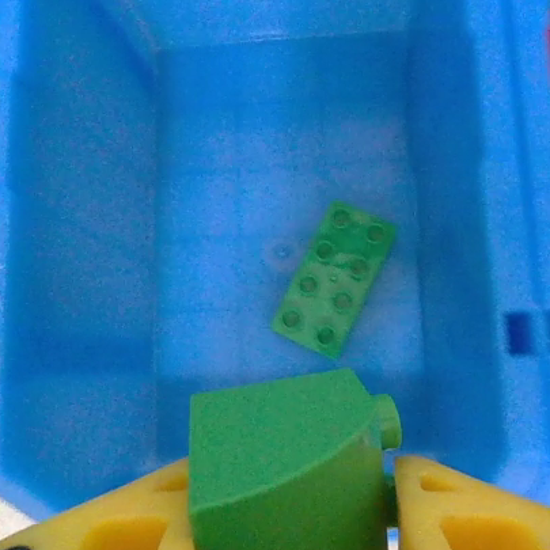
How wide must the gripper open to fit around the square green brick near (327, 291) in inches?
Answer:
1.2
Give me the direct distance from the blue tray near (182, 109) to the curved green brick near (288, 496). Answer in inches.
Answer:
9.3
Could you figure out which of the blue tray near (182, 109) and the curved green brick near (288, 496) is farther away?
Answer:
blue tray
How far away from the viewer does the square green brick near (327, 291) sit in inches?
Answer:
9.1
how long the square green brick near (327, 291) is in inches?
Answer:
2.5
